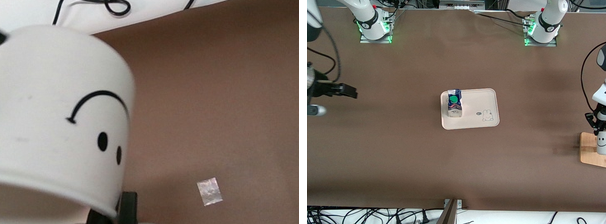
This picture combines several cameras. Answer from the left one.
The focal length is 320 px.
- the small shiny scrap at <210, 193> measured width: 2.5cm.
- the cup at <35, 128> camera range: 12.7cm.
